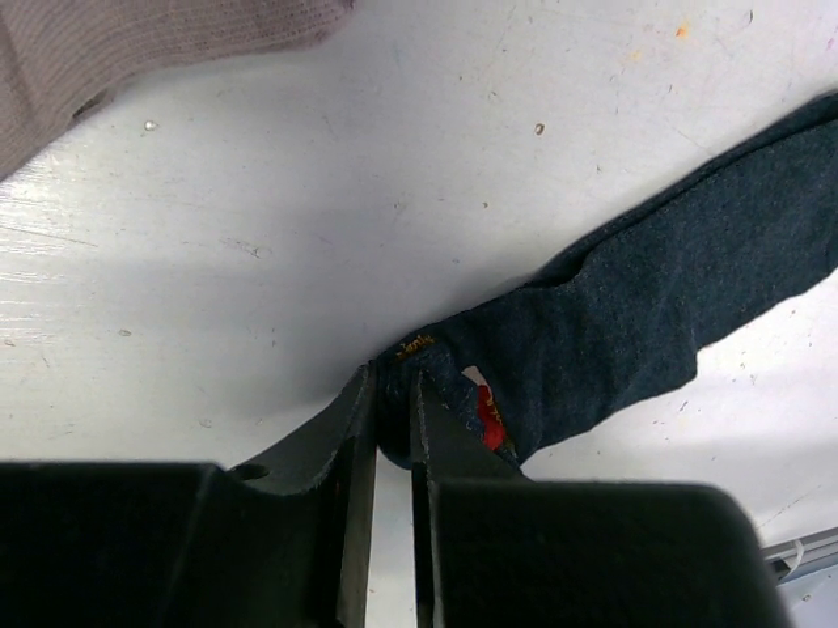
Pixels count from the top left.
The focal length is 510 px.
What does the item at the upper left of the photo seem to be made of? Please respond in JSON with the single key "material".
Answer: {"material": "ribbed knit fabric"}
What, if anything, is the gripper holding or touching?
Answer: A dark navy sock-like fabric item
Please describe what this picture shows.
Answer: A dark gripper pinches the end of a dark navy fabric item, apparently a sock, on a scuffed white surface, with part of a dusty-pink knitted item at the upper left.
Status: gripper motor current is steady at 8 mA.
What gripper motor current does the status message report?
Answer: The reported gripper motor current is 8 mA.
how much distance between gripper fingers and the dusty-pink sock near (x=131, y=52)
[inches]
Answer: 3.9in from the fingertips.
